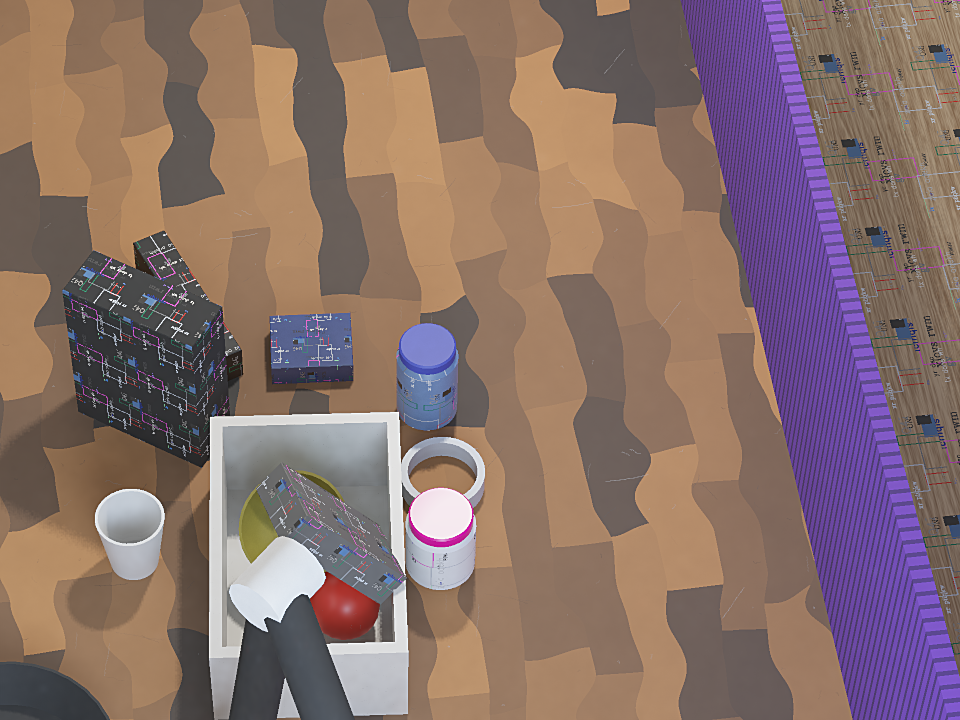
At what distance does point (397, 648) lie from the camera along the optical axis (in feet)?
10.720

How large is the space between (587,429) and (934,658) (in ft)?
2.310

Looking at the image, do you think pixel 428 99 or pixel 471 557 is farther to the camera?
pixel 428 99

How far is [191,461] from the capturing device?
3543 mm

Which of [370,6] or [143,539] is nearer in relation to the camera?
[143,539]

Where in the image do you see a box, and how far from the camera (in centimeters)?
[146,356], 342.7 centimeters

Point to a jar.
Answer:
[440, 539]

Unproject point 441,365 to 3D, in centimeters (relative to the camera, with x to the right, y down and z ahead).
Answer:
(-4.1, 0.6, 349.0)

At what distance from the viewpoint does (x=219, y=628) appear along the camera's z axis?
327.7cm

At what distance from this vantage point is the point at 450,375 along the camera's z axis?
11.521 feet

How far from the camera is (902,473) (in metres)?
3.104

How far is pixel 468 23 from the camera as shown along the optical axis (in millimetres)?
3951

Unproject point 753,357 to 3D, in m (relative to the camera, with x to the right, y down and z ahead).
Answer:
(0.308, -0.003, 3.650)

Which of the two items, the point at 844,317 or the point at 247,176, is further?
the point at 247,176

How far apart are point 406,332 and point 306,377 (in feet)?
0.508

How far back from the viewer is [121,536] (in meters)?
3.468

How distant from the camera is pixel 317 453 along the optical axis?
136.89 inches

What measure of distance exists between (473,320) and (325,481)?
36.2cm

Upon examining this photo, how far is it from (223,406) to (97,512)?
0.669ft
